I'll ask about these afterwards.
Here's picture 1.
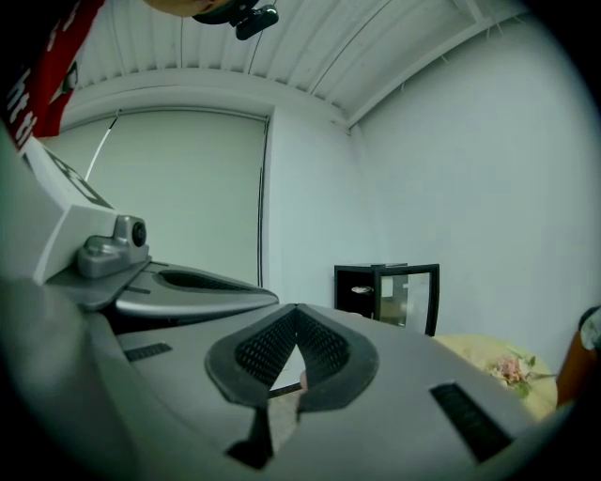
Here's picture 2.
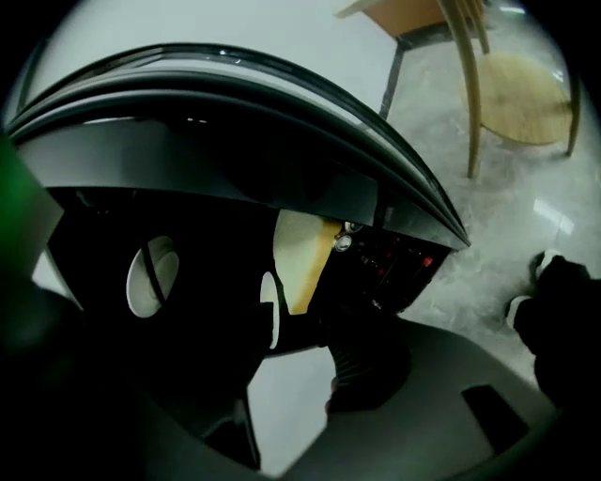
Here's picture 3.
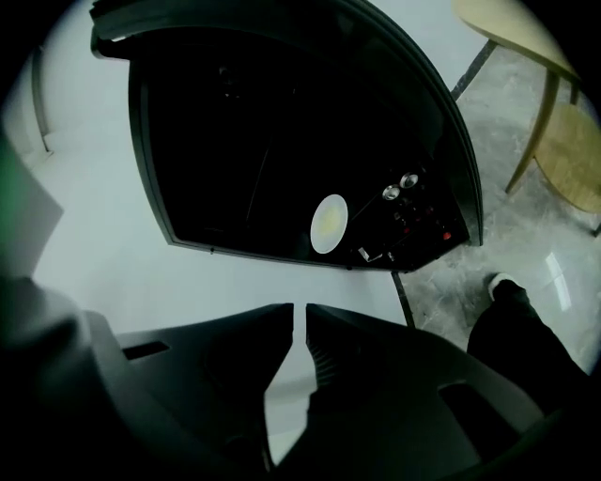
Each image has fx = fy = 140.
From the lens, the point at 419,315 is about 55.7 centimeters away.
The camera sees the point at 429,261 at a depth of 55.1 centimeters.
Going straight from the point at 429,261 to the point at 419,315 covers 28.9 centimeters.
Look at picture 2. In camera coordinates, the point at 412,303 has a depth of 53.4 centimeters.
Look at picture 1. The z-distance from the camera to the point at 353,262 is 123.6 centimeters.
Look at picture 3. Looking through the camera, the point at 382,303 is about 52.4 centimeters away.
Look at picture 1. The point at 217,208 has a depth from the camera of 101.8 centimeters.
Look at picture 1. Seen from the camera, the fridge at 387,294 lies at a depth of 63.8 centimeters.
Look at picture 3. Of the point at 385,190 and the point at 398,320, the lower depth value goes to the point at 385,190.
